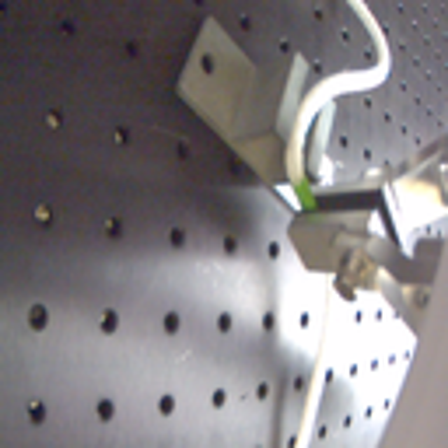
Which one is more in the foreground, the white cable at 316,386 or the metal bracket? The metal bracket
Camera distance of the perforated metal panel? Around 13.1 centimetres
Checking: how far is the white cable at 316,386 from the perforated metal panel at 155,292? Around 9.1 centimetres
